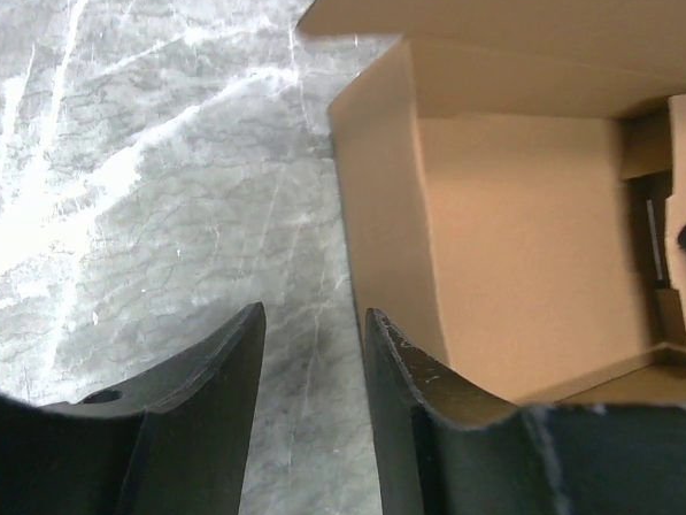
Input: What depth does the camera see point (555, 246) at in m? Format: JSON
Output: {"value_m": 0.283}
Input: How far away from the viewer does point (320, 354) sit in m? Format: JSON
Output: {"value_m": 0.209}
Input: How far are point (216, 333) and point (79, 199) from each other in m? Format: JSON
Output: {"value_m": 0.096}
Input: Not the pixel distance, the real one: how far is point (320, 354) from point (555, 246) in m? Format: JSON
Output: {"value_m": 0.169}
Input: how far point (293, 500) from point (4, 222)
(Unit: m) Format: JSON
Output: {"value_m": 0.162}
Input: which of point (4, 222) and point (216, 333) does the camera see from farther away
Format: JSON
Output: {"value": "point (4, 222)"}
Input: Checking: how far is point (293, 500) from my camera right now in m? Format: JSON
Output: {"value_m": 0.198}
